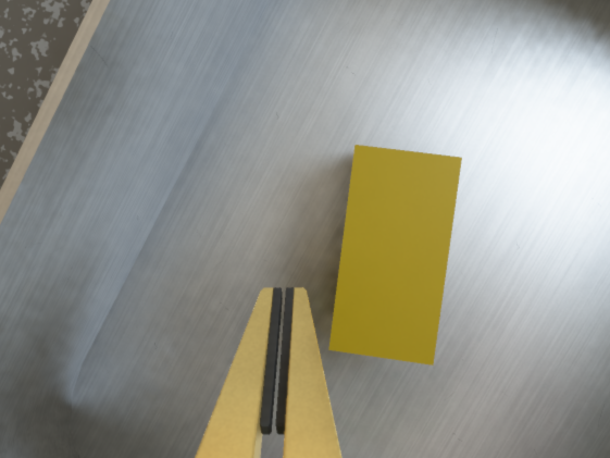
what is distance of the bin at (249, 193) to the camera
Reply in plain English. It's about 7.1 in away.
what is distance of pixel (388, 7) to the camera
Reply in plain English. It's about 6.7 in away.
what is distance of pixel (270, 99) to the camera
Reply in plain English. It's about 7.0 in away.
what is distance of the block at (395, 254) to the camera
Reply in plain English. It's about 5.6 in away.
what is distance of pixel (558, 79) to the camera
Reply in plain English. It's about 6.5 in away.
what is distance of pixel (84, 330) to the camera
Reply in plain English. It's about 7.0 in away.
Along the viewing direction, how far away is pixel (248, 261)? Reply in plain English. 7.2 in or so.
